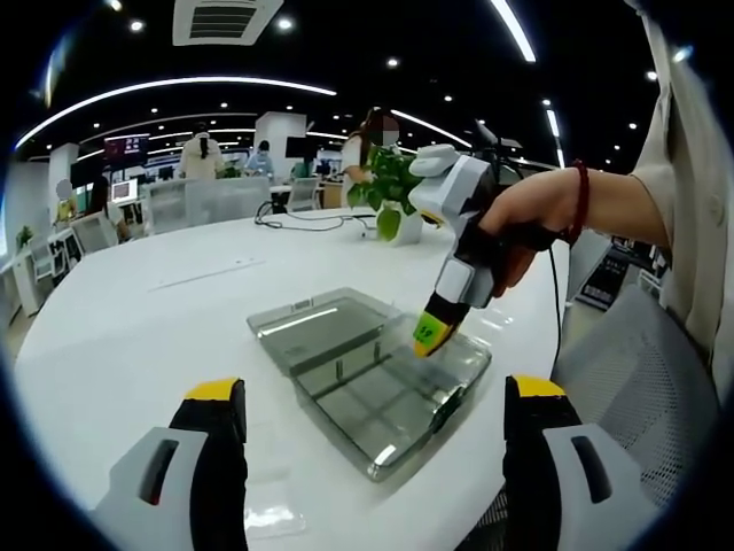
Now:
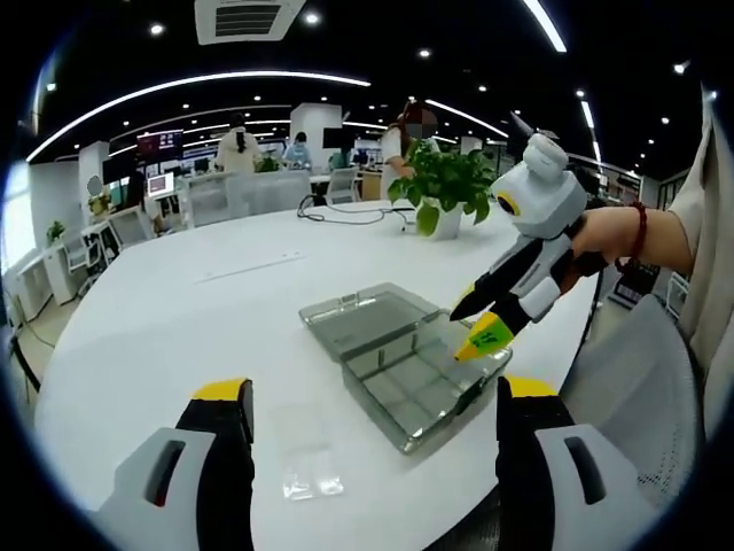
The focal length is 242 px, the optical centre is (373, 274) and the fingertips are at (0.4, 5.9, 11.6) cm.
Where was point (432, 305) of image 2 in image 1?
[394, 309]
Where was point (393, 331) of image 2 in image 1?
[353, 339]
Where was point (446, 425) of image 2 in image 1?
[422, 446]
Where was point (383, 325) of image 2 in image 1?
[341, 333]
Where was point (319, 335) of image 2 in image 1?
[268, 346]
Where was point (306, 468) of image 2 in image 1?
[261, 501]
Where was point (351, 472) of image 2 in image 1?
[314, 505]
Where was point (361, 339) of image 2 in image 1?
[316, 349]
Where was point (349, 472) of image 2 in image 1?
[311, 505]
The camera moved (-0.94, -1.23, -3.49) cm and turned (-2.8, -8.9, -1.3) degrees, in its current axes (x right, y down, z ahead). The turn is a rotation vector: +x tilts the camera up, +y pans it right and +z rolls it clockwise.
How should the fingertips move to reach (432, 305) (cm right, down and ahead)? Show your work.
In image 1: (394, 309)
Lens distortion: small
Without the rotation = (394, 309) rotated by (2.8, 8.9, 1.3) degrees = (432, 299)
Shift in y = 299 - 305 = -6 px, too small to triangulate
Depth ≈ 33.0 cm
Right of the camera ≈ 8.4 cm
Down from the camera ≈ 4.4 cm
Offset = (right, down, depth) - fingertips = (8.4, 4.4, 33.0) - (0.4, 5.9, 11.6) = (8.0, -1.5, 21.4) cm
If I closed now, would that point be between the fingertips? no
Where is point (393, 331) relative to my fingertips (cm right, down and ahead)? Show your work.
In image 1: (353, 339)
Lens distortion: small
Without the rotation = (353, 339) rotated by (2.8, 8.9, 1.3) degrees = (389, 326)
Shift in y = 326 - 331 = -5 px, too small to triangulate
Depth ≈ 27.8 cm
Right of the camera = (x - centre x) · depth / focal length = (393 - 373) · 27.8 / 242 = 2.3 cm
Down from the camera = (y - centre y) · depth / focal length = (331 - 274) · 27.8 / 242 = 6.5 cm
Offset = (right, down, depth) - fingertips = (2.3, 6.5, 27.8) - (0.4, 5.9, 11.6) = (1.9, 0.6, 16.2) cm
If I closed now, would that point be between the fingertips? no
